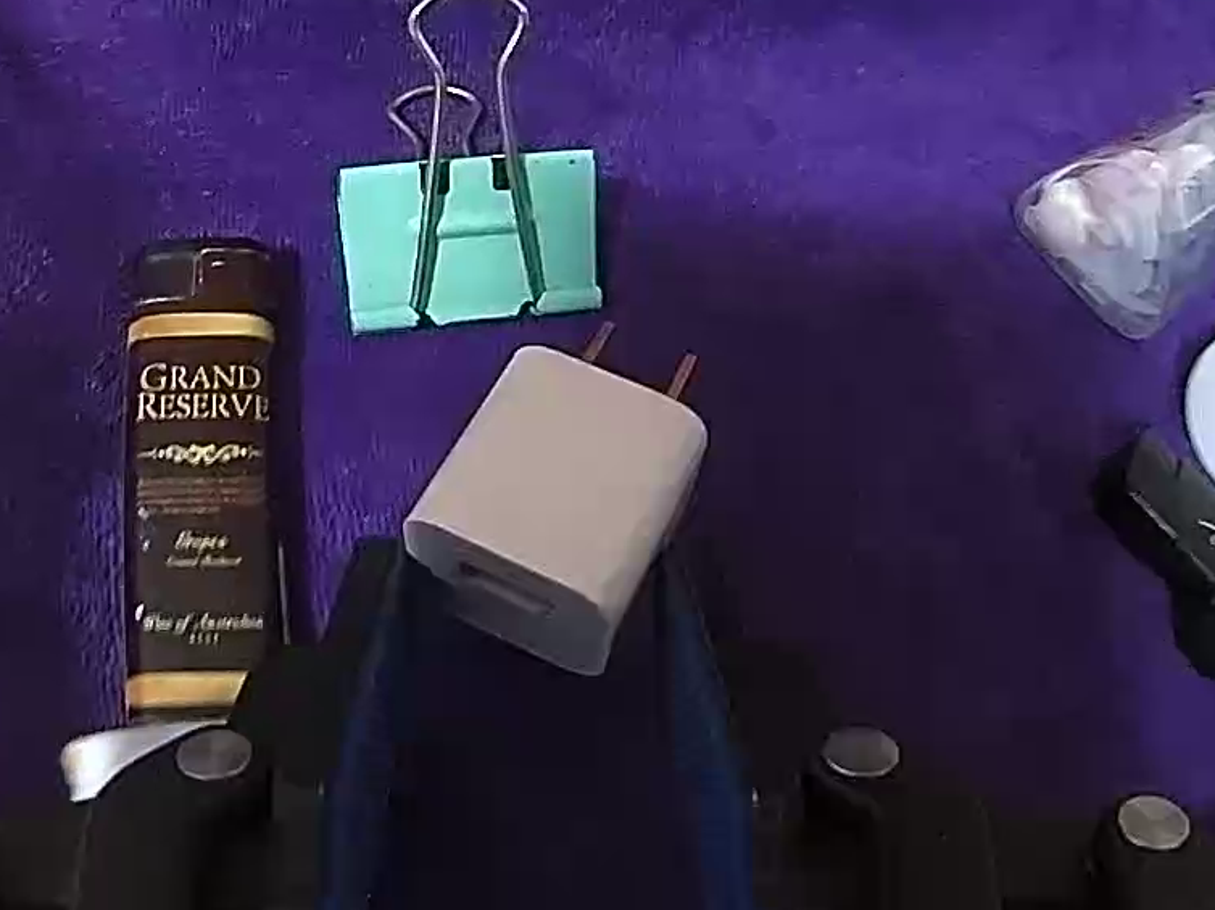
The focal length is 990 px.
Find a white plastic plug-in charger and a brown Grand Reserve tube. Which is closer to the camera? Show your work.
White plastic plug-in charger: at (550, 508), depth ~ 10.4 cm
Brown Grand Reserve tube: at (202, 334), depth ~ 14.2 cm
Depths: 10.4 < 14.2
Closer: white plastic plug-in charger
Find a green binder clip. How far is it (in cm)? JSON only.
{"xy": [443, 239], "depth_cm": 15.3}
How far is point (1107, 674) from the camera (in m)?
0.14
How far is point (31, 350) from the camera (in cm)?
13.2
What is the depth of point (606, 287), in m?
0.17
